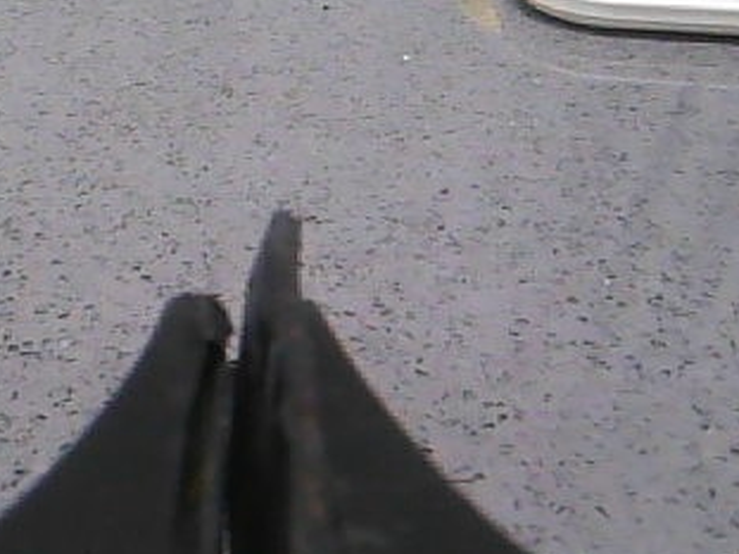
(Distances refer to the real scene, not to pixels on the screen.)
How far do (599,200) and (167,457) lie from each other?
9.89 inches

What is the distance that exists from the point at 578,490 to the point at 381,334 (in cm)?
5.7

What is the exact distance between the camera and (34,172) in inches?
12.32

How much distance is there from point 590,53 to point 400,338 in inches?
7.64

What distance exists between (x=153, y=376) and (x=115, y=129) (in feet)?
0.811

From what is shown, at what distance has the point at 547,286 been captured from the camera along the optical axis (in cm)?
28.5

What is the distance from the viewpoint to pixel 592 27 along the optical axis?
1.443ft

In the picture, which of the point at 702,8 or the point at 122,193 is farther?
the point at 702,8

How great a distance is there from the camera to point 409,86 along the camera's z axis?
0.379 metres

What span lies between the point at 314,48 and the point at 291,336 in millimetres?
306

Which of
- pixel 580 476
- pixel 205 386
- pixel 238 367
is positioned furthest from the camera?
pixel 580 476

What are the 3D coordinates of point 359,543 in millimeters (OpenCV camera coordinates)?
(-1, 17, 77)

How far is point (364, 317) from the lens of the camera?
0.269 meters

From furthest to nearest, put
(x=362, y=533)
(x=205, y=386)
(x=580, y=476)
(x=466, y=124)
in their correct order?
(x=466, y=124), (x=580, y=476), (x=205, y=386), (x=362, y=533)

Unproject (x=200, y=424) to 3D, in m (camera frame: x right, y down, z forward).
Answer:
(-0.014, 0.012, 0.098)

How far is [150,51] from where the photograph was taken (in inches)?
15.42

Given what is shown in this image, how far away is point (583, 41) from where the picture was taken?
1.399 ft

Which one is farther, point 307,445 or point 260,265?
point 260,265

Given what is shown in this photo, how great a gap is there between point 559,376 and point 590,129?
0.413 ft

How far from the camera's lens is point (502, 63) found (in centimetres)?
40.2

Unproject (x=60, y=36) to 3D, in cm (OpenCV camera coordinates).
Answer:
(-10.8, -8.4, 39.6)

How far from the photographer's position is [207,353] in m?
0.108

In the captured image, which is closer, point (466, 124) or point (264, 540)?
point (264, 540)
